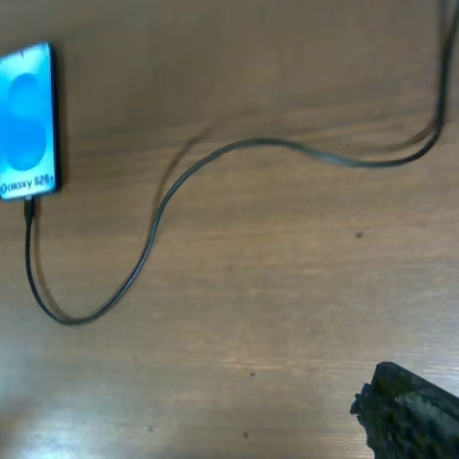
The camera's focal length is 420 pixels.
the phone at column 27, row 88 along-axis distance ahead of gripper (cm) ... 38.8
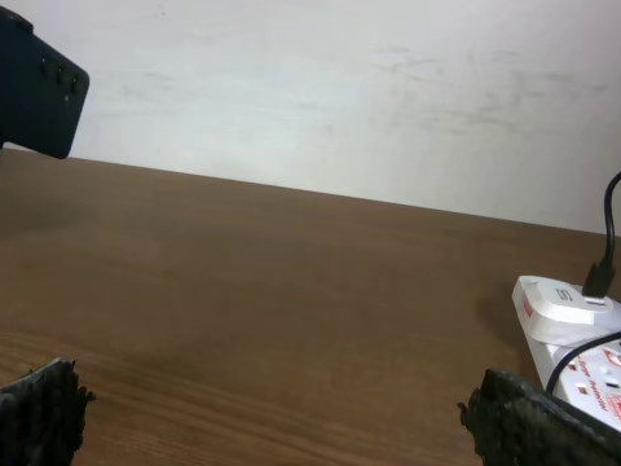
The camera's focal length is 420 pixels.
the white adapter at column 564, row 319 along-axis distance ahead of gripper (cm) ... 19.1
